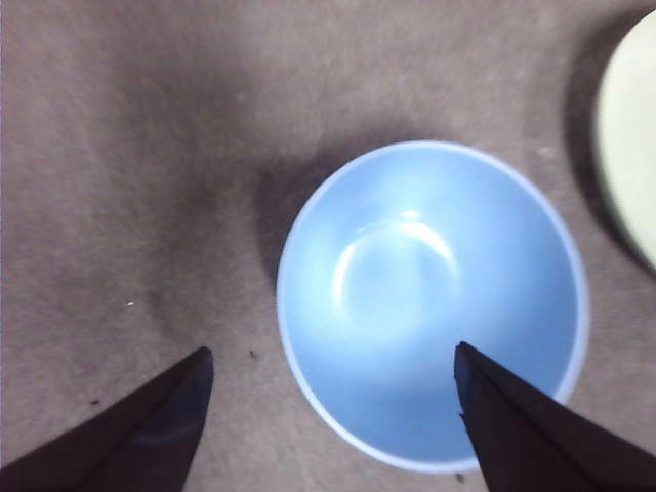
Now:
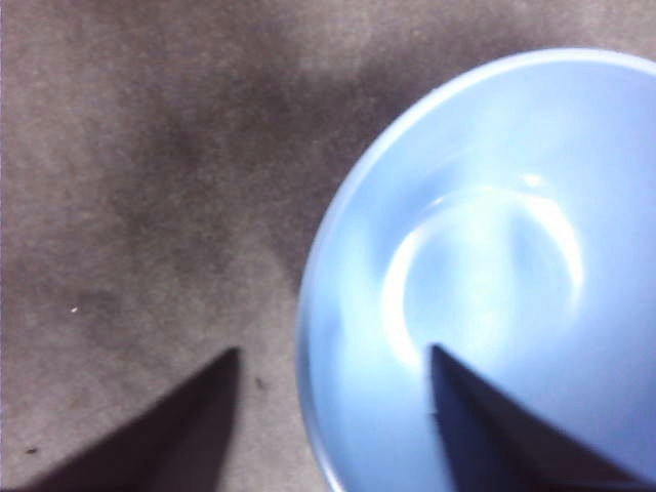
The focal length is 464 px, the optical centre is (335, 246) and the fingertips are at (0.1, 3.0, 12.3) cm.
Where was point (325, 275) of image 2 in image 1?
[294, 270]
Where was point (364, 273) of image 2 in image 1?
[320, 270]
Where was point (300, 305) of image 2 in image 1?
[278, 292]
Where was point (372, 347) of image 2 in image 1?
[327, 319]
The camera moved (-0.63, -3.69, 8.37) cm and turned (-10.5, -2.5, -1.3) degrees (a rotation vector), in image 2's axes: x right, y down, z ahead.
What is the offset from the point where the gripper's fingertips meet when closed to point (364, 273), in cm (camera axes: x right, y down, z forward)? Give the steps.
Match in image 1: (320, 270)
Lens distortion: small
With the camera's turn undone = (320, 270) rotated by (10.5, 2.5, 1.3) degrees = (341, 184)
Disparity in y = 184 − 273 = -89 px
Pixels from centre = 184 − 246 = -62 px
Depth = (focal length × move down − pixels from centre × move ahead) / disparity = (464 × (-3.69) − (-62) × 8.37) / (-89) = (-1712.16 − (-518.94)) / (-89) = -1193.22 / (-89) = 13.4 cm
Right of the camera = (x − centre x) × depth / focal length = (364 − 335) × 13.4 / 464 = 0.8 cm
Down from the camera = (y − centre y) × depth / focal length = (273 − 246) × 13.4 / 464 = 0.8 cm
Offset = (right, down, depth) − fingertips = (0.8, 0.8, 13.4) − (0.1, 3.0, 12.3) = (0.7, -2.2, 1.1) cm
Is that point where the fingertips would close? no
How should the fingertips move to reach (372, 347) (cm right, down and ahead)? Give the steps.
Match in image 1: (327, 319)
Lens distortion: small
With the camera's turn undone = (327, 319) rotated by (10.5, 2.5, 1.3) degrees = (347, 233)
Disparity in y = 233 − 347 = -114 px
Pixels from centre = 233 − 246 = -13 px
Depth = (focal length × move down − pixels from centre × move ahead) / disparity = (464 × (-3.69) − (-13) × 8.37) / (-114) = (-1712.16 − (-108.81)) / (-114) = -1603.35 / (-114) = 14.1 cm
Right of the camera = (x − centre x) × depth / focal length = (372 − 335) × 14.1 / 464 = 1.1 cm
Down from the camera = (y − centre y) × depth / focal length = (347 − 246) × 14.1 / 464 = 3.1 cm
Offset = (right, down, depth) − fingertips = (1.1, 3.1, 14.1) − (0.1, 3.0, 12.3) = (1.0, 0.1, 1.8) cm
Is that point where the fingertips would close? no
